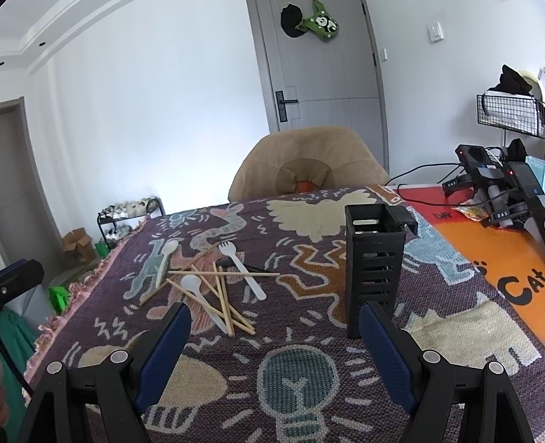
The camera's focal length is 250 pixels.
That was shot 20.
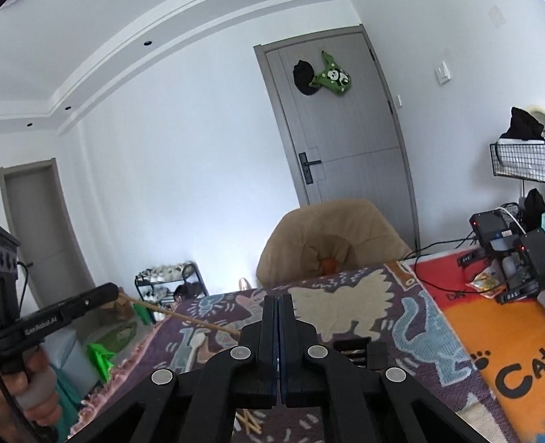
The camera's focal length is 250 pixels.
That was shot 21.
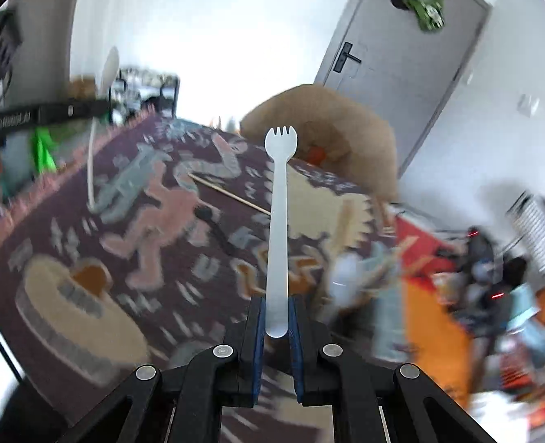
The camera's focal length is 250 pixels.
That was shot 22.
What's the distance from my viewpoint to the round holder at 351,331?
18.8 cm
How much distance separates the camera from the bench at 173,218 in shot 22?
36.8 cm
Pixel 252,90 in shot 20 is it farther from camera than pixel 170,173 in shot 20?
No
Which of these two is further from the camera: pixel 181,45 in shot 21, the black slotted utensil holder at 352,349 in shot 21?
Pixel 181,45 in shot 21
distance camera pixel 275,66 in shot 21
161.1 cm
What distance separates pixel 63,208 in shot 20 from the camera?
201.7 cm
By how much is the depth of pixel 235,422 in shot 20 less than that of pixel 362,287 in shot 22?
21.5 cm
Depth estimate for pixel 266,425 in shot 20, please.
16.1 cm
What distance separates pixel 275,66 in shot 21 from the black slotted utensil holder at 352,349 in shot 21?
188.1 cm
